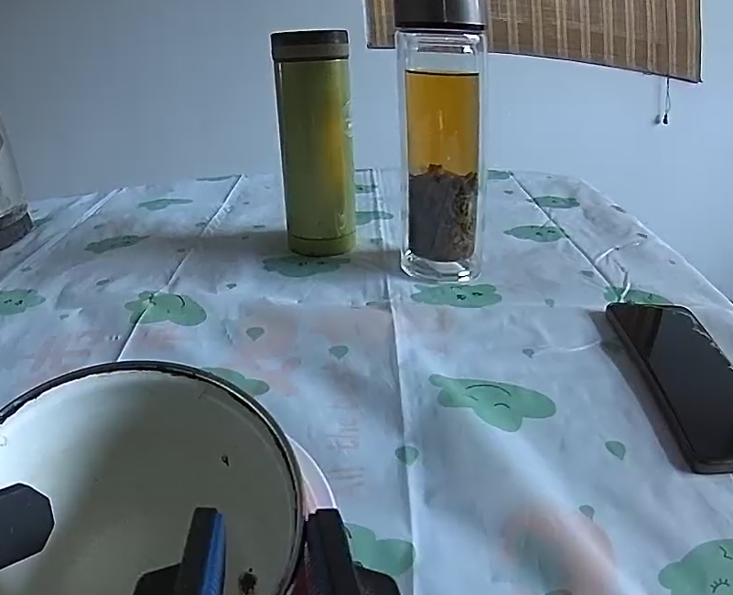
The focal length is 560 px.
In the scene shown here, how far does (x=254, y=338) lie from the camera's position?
1.124ft

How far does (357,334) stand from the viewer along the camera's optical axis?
34.5 centimetres

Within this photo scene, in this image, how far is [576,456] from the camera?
0.837 ft

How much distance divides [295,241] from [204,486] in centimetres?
33.2

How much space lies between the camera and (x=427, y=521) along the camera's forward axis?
216mm

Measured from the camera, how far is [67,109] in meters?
1.63

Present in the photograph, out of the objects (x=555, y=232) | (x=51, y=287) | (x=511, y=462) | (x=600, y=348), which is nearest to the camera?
(x=511, y=462)

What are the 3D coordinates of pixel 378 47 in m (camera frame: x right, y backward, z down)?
(0.065, -1.642, -0.785)

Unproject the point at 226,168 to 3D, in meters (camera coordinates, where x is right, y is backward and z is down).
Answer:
(-0.438, -1.755, -0.426)

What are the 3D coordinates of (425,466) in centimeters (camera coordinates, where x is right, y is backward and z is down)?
(2.8, -24.5, 7.5)

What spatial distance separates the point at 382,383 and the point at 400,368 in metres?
0.02

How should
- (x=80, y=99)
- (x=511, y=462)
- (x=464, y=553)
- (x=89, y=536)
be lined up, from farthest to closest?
1. (x=80, y=99)
2. (x=511, y=462)
3. (x=464, y=553)
4. (x=89, y=536)

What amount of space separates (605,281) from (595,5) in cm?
160.7

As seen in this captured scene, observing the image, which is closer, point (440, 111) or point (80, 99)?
point (440, 111)

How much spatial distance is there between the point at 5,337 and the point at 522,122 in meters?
1.71

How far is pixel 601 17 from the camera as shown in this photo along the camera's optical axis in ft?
5.22

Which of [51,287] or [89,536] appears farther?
[51,287]

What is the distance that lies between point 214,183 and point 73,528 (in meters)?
0.58

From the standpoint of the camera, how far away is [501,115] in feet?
5.71

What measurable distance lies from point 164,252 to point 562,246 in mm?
359

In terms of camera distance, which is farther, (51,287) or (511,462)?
(51,287)

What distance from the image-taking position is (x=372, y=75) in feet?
5.48

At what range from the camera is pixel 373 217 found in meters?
0.55
